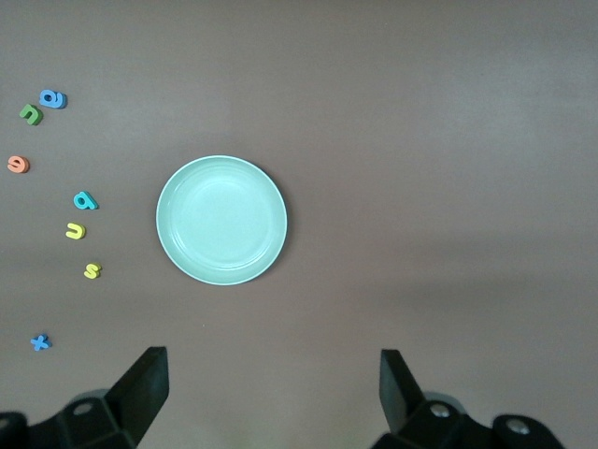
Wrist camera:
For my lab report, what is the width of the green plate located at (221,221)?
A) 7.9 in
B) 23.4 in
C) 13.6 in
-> A) 7.9 in
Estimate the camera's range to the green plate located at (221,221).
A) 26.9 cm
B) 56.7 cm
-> B) 56.7 cm
